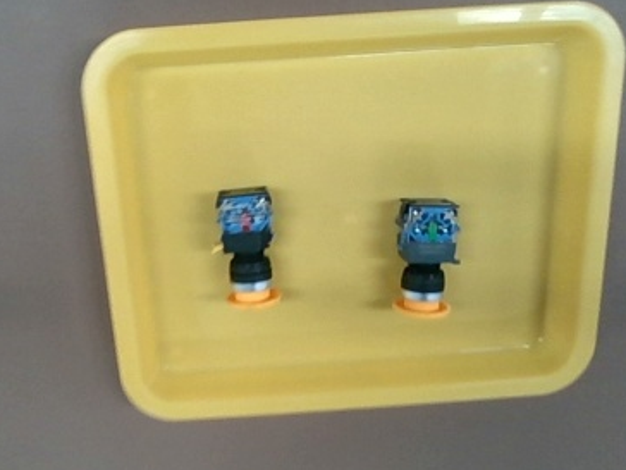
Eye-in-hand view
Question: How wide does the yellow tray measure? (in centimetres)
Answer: ~33.7 centimeters

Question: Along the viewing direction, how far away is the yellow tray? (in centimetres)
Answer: ~43.8 centimeters

